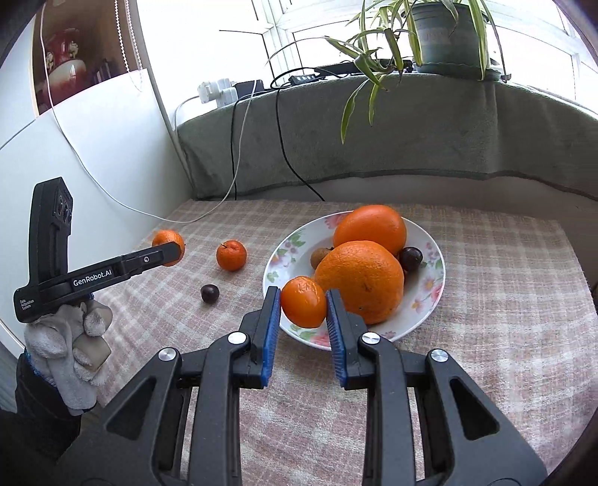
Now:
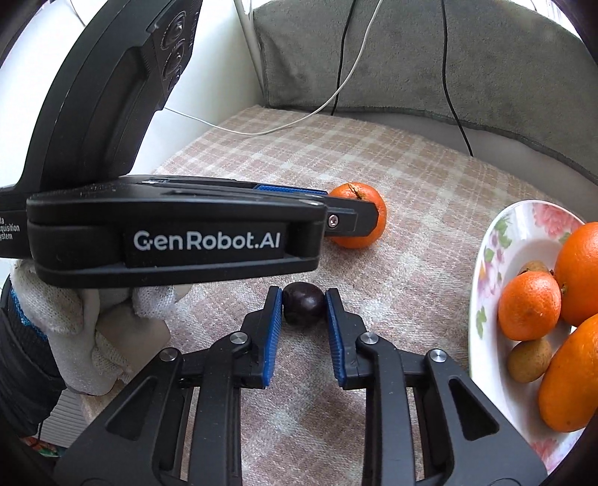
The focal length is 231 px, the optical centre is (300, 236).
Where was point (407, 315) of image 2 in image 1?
[256, 289]
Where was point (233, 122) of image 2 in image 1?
[176, 214]
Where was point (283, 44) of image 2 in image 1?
[199, 154]
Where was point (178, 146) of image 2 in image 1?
[143, 235]
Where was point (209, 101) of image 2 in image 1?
[158, 201]
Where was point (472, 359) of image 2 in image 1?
[263, 288]
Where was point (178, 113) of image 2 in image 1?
[139, 212]
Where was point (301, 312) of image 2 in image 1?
[208, 294]
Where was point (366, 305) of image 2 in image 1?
[238, 290]
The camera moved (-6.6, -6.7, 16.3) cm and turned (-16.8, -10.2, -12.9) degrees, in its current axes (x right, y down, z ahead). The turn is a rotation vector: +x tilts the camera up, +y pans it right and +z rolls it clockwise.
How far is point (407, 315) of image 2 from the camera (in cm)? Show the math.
In image 1: (256, 289)
Lens distortion: too large to triangulate
Depth ~ 11.1 cm
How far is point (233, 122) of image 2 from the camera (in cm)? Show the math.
In image 1: (176, 214)
Lens distortion: too large to triangulate
Depth ~ 33.5 cm
